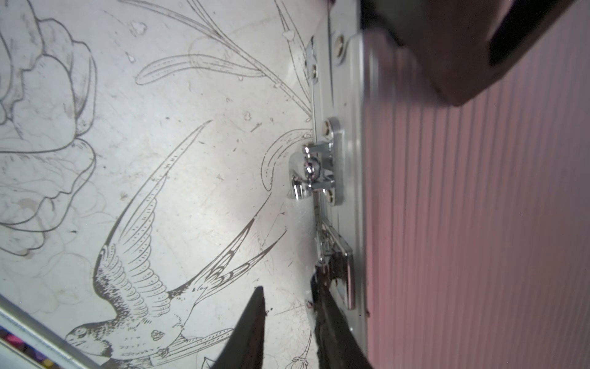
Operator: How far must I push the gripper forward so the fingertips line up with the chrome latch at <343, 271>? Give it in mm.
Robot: 8
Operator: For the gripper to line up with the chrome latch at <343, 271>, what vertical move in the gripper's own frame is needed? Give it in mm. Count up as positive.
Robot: 8
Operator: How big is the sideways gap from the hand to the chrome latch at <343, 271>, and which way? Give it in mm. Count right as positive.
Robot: 25
